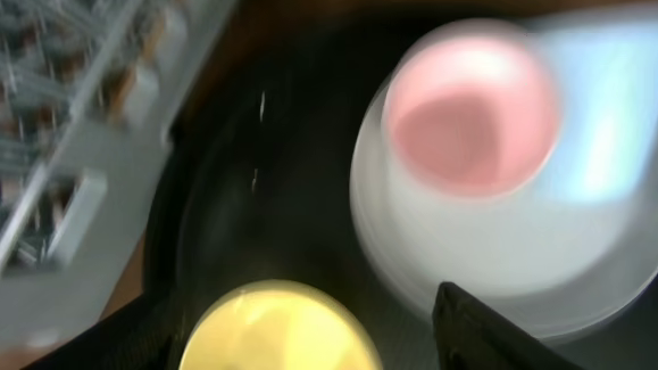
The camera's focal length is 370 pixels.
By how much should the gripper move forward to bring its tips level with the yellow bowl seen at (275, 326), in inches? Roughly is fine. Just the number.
4
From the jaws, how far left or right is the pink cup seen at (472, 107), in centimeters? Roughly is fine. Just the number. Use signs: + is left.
-11
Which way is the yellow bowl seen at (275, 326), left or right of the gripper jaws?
left
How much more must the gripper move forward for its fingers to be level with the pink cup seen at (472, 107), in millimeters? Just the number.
171
